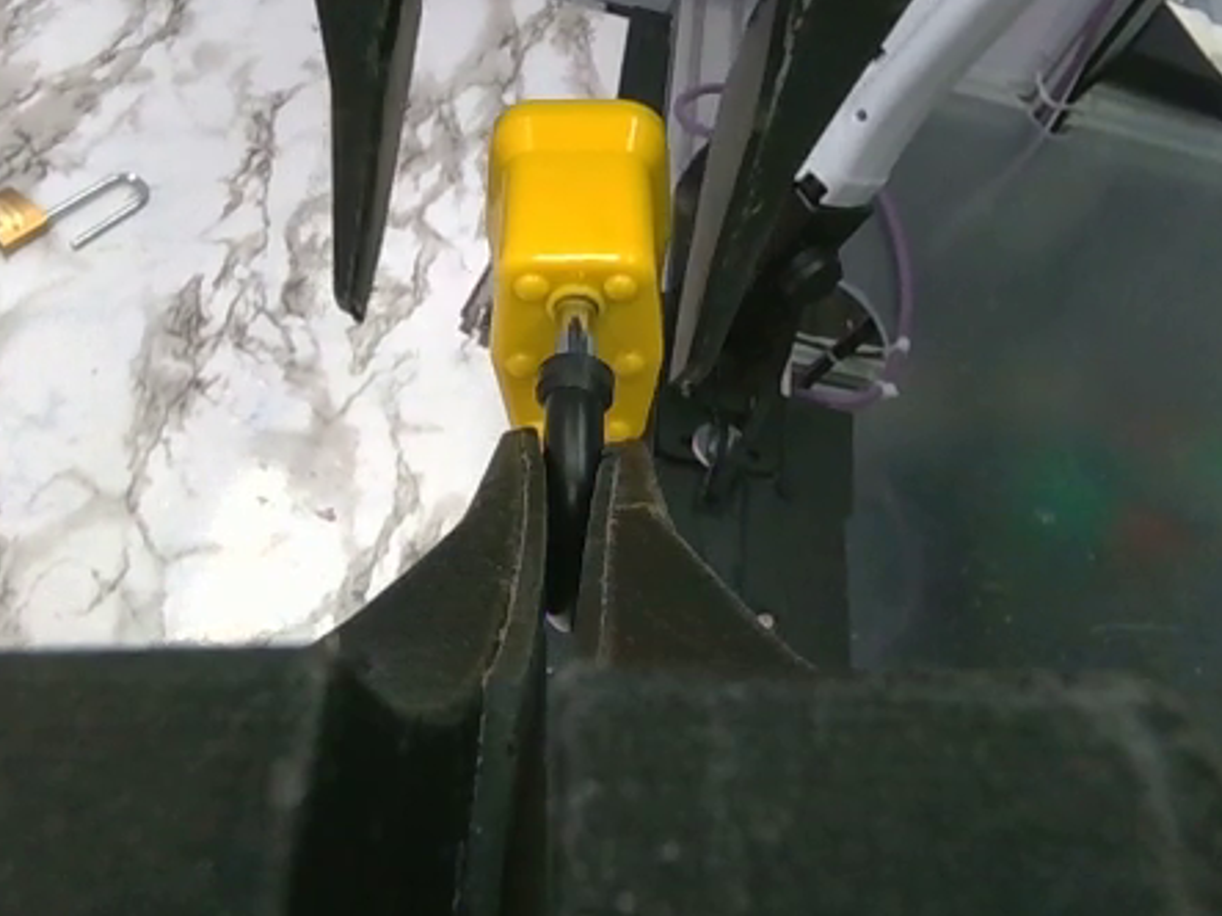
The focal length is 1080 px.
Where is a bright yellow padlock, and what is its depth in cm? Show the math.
Pixel: (580, 164)
Opposite edges: (495, 271), (660, 271)
Size in pixels = 660 − 495 = 165 px
Actual size ≈ 2.3 cm
Distance = focal length × actual size / size in pixels = 1080 × 2.3 / 165 = 15.1 cm
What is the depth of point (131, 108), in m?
0.622
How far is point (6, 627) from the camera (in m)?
0.456
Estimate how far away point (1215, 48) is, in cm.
91.7
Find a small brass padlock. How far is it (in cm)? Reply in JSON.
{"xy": [9, 219], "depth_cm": 55.2}
